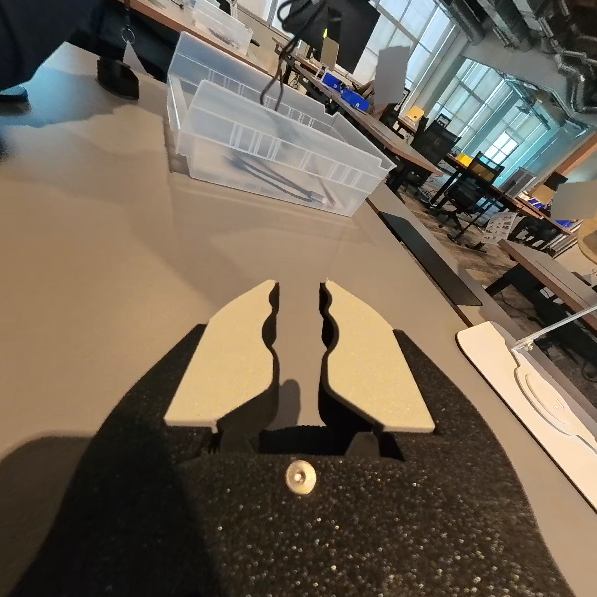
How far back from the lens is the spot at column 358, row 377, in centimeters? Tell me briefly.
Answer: Approximately 7.6 cm.
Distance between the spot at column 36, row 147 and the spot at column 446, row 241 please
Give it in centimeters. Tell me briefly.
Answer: 407.6 cm
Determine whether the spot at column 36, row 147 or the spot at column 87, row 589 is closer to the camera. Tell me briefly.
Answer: I'd say the spot at column 87, row 589.
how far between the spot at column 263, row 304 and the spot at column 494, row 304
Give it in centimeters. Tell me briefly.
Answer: I'd say 53.9 cm.
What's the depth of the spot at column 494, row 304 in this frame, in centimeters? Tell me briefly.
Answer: The depth is 48.1 cm.
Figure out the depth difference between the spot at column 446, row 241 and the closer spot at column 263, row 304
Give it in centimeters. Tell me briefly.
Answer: Something like 342.4 cm.
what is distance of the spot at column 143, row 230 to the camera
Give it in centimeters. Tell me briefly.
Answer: That's 22.2 cm.
